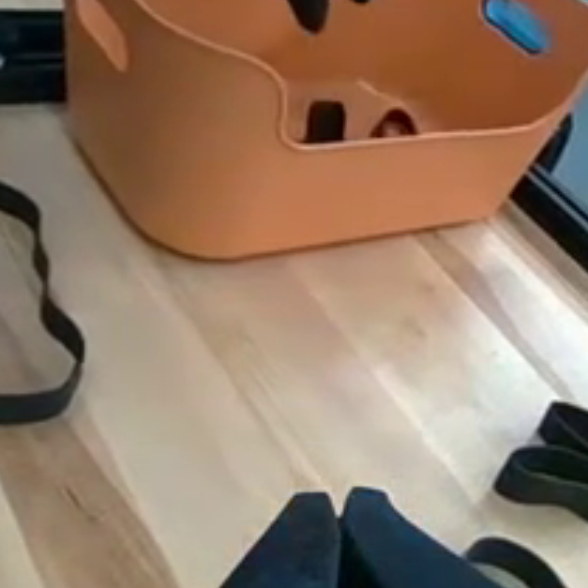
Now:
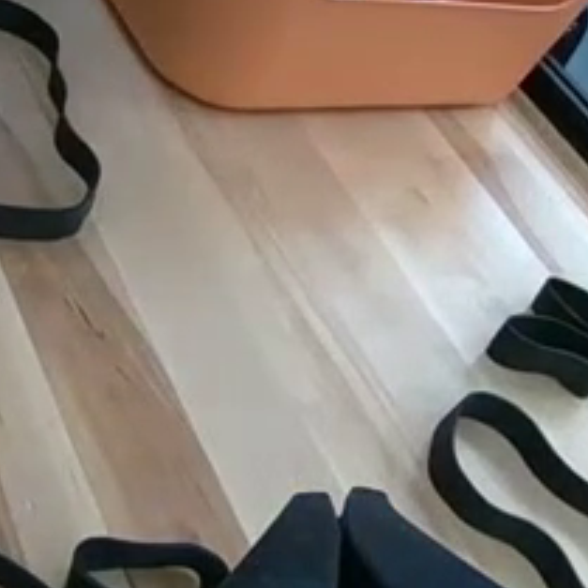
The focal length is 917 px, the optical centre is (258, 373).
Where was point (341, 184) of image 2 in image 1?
[333, 323]
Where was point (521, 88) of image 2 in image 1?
[511, 198]
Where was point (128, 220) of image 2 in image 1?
[116, 390]
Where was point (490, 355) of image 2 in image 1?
[498, 491]
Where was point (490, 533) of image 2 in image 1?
out of view
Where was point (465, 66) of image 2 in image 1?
[448, 188]
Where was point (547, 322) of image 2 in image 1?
[554, 452]
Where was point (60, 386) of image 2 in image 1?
[52, 580]
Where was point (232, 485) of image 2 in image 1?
out of view
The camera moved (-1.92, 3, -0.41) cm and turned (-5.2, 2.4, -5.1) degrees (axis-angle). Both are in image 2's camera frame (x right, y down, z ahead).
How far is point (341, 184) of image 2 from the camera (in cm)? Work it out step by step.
In image 1: (333, 323)
Lens distortion: small
Without the rotation = (333, 323) rotated by (5.2, -2.4, 5.1) degrees = (303, 244)
Shift in y = 244 - 184 = 60 px
Pixels from centre = 244 - 373 = -129 px
Depth = (focal length * move down - pixels from centre * move ahead) / shift = (917 * 3 - (-129) * (-0.41)) / 60 = (2751 - 52.89) / 60 = 2698.11 / 60 = 45.0 cm
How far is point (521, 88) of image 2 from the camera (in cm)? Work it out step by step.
In image 1: (511, 198)
Lens distortion: small
Without the rotation = (511, 198) rotated by (5.2, -2.4, 5.1) degrees = (493, 134)
Shift in y = 134 - 88 = 46 px
Pixels from centre = 134 - 373 = -239 px
Depth = (focal length * move down - pixels from centre * move ahead) / shift = (917 * 3 - (-239) * (-0.41)) / 46 = (2751 - 97.99) / 46 = 2653.01 / 46 = 57.7 cm
